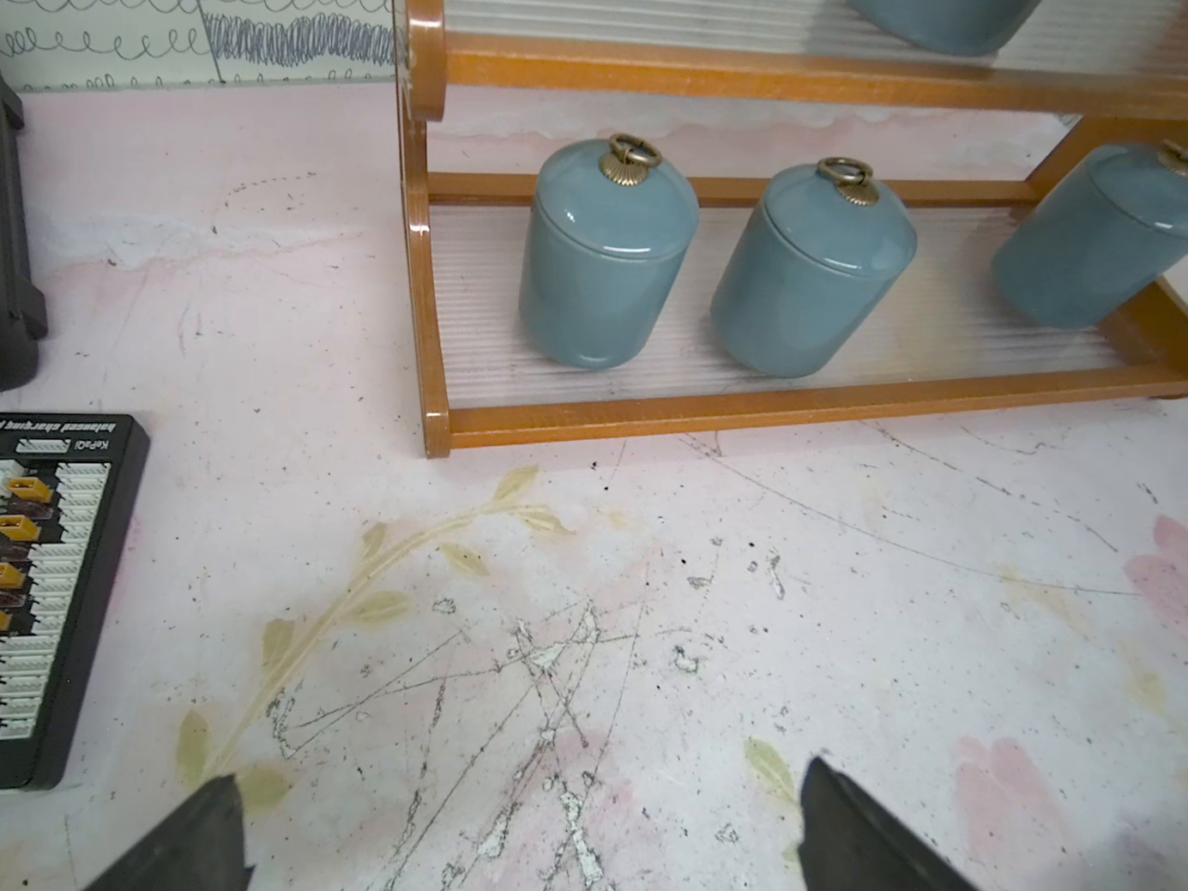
Edge to edge, how wide is the pale blue canister at pixel 615,206? Use cm.
6.9 centimetres
Figure out whether the neighbour canister at pixel 963,20 or the sage green canister at pixel 1130,213 is nearer the camera.
The neighbour canister
